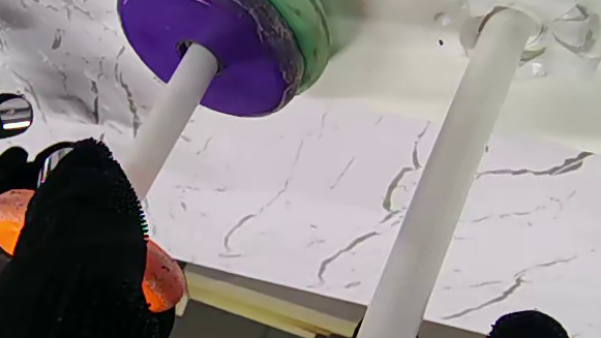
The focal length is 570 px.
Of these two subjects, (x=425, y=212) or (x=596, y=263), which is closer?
(x=425, y=212)

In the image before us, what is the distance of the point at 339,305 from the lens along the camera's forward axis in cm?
66.8

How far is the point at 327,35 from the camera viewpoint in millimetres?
154

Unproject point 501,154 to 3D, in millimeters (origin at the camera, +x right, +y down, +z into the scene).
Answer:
(78, -4, 240)

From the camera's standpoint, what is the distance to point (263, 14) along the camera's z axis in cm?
13.9

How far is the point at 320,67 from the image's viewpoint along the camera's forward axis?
16.0cm

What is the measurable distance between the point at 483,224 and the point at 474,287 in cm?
7.5

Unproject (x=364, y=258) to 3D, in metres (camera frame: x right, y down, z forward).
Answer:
(0.041, 0.061, 0.383)

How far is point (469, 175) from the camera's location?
0.403 ft

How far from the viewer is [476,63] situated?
0.136m

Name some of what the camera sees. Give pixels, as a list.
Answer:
- orange ring (163, 279)
- purple ring (215, 45)

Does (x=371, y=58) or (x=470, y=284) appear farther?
(x=470, y=284)

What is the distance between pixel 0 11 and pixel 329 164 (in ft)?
0.655

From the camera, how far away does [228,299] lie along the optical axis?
2.487 feet

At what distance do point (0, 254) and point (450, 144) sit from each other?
118.9 cm

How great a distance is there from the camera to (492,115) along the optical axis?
0.427 feet

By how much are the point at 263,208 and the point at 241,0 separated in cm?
25.7

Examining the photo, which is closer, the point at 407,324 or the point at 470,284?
the point at 407,324
